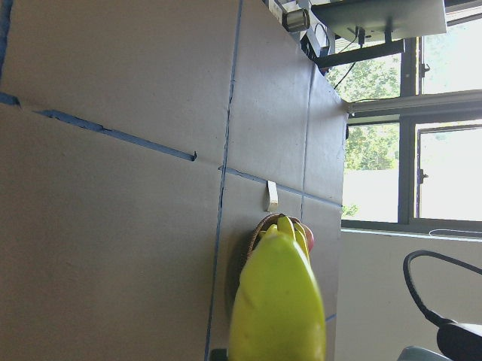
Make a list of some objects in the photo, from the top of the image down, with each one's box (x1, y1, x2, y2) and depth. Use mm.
1. computer monitor: [311, 0, 447, 41]; 1022 mm
2. small white block: [267, 180, 279, 212]; 828 mm
3. brown wicker basket: [246, 214, 300, 260]; 731 mm
4. red apple: [301, 223, 315, 252]; 818 mm
5. yellow banana: [228, 229, 325, 361]; 159 mm

